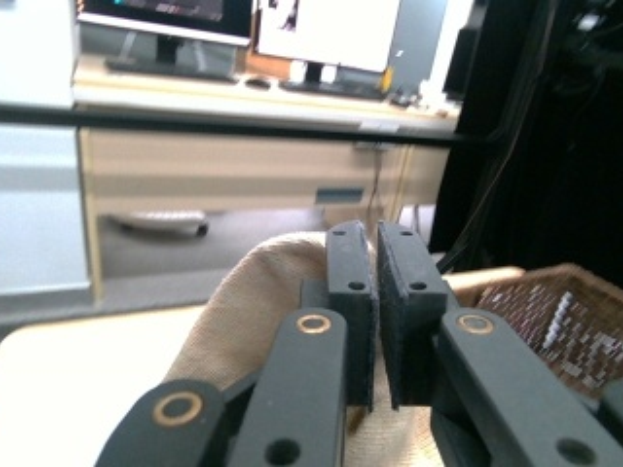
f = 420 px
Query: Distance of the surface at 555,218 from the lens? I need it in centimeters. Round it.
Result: about 156 centimeters
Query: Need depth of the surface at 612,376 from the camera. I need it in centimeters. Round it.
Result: about 44 centimeters
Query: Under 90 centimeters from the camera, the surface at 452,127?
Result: no
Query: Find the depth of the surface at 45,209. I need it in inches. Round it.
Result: about 50 inches
